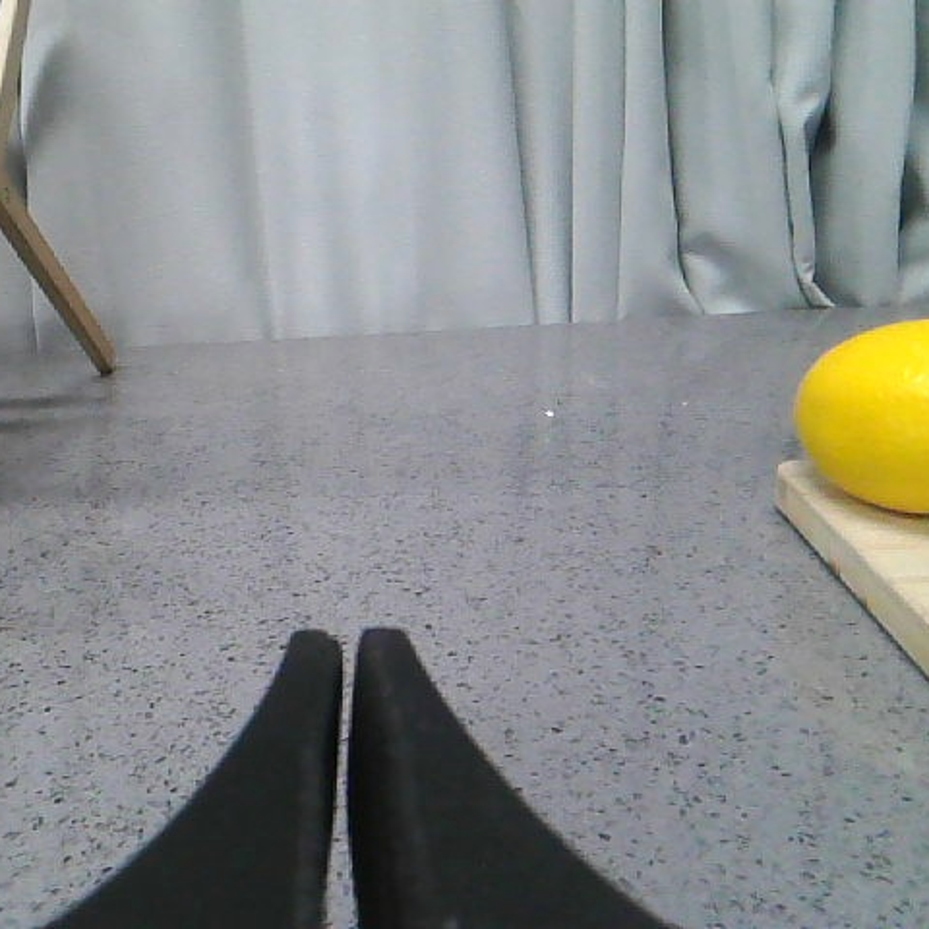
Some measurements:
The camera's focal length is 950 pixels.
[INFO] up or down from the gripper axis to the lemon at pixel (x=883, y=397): Down
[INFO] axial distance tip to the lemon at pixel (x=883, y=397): 195 mm
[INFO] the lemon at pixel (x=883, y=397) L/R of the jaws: Right
